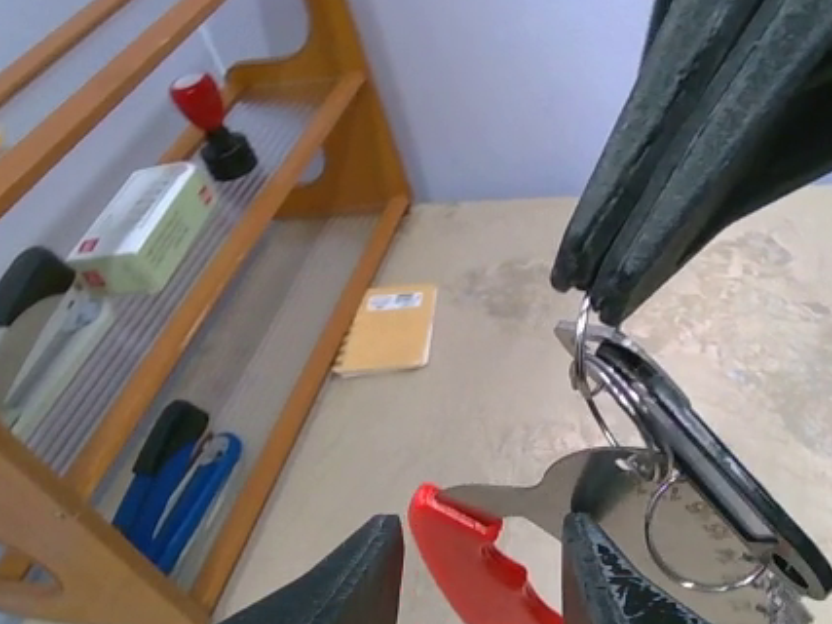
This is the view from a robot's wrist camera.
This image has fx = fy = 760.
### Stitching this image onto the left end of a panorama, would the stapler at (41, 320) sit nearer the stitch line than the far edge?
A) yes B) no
B

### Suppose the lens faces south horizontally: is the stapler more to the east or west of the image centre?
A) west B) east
B

